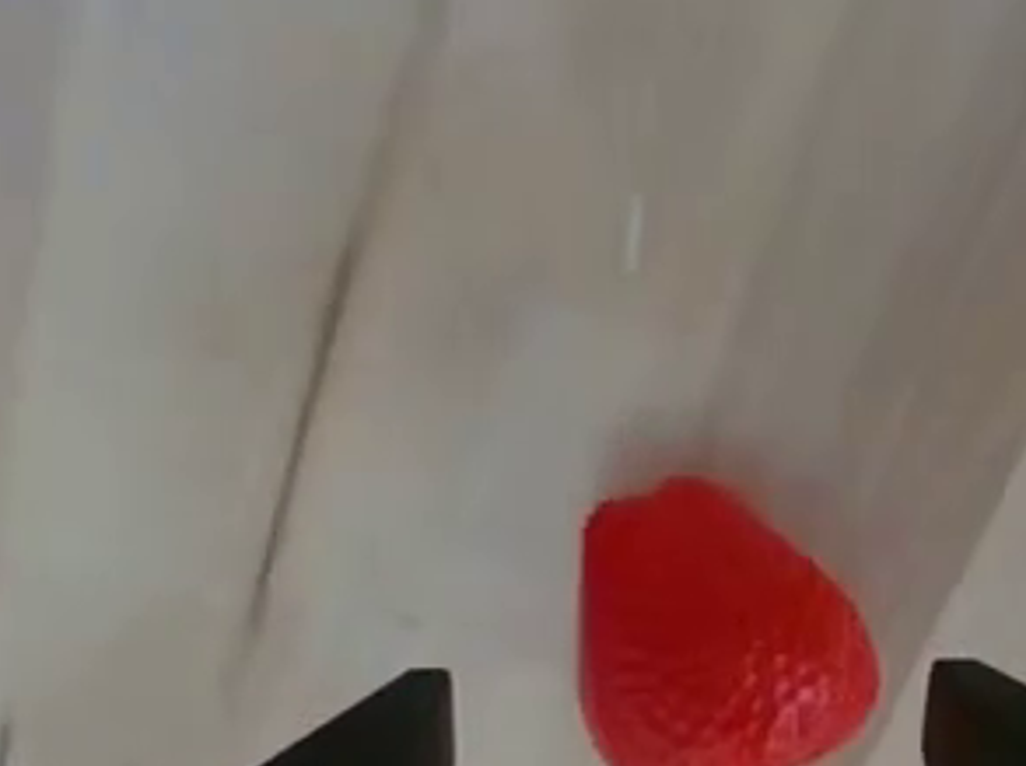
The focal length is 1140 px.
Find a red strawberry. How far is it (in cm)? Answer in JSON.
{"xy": [726, 641], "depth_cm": 13.4}
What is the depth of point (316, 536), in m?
0.164
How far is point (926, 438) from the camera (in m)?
0.154
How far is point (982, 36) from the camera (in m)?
0.135
